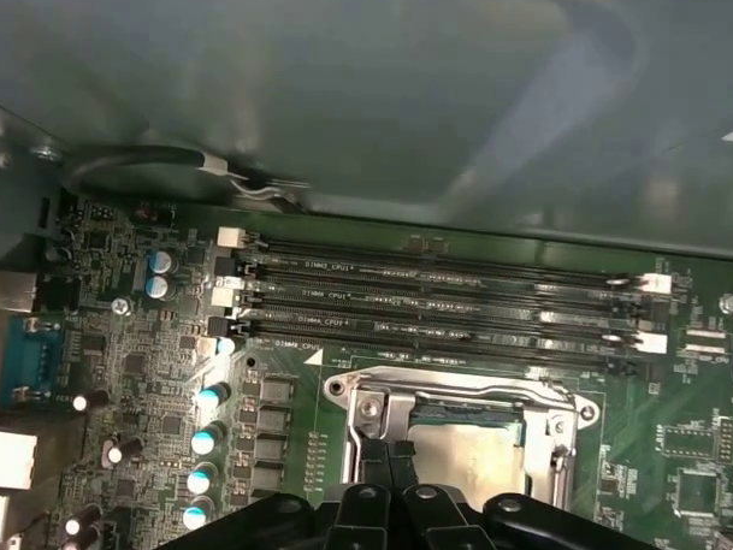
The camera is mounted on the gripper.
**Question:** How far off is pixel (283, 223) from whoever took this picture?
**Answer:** 17.8 centimeters.

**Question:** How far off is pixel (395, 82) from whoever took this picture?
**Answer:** 8.0 centimeters.

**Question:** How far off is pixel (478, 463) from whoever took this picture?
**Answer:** 16.9 centimeters.

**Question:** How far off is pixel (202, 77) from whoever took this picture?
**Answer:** 8.6 centimeters.

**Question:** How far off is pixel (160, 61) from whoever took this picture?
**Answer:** 8.1 centimeters.

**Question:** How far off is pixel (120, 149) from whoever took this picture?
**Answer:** 11.7 centimeters.

